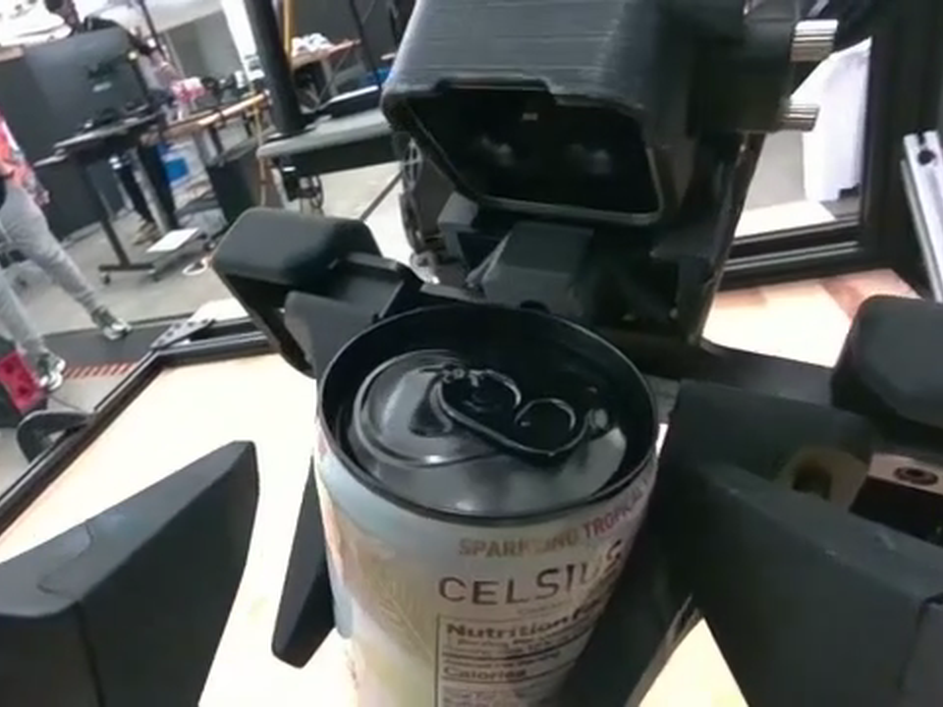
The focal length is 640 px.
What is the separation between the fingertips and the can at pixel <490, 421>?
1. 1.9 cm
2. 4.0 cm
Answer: 1
